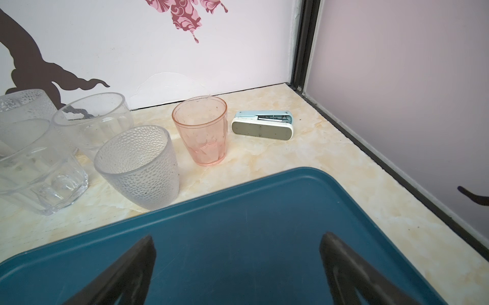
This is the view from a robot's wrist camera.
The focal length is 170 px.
Prompt: Could you estimate how far the small stapler is from the camera, in centimeters? Roughly is fine. Tell me briefly.
Response: It's 29 centimetres away.

Prompt: The small stapler, left or right of the fingertips, and how much, in centimeters? Roughly is fine. Tell me briefly.
Response: 4 centimetres to the right.

